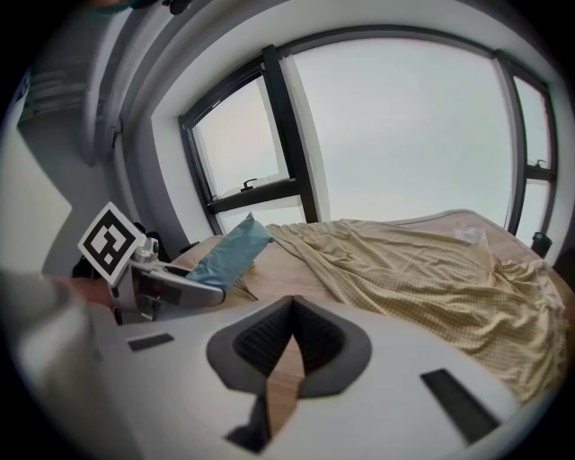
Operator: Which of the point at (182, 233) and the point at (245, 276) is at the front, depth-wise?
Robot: the point at (245, 276)
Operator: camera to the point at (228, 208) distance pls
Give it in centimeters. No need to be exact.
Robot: 107 centimetres
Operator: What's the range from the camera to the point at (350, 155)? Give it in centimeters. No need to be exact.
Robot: 67 centimetres
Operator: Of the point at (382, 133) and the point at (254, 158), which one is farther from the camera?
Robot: the point at (254, 158)
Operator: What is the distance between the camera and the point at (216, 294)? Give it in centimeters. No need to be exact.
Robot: 15 centimetres
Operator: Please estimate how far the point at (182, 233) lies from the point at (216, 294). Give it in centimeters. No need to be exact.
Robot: 108 centimetres
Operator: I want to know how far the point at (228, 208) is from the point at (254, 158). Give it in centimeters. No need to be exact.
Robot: 47 centimetres
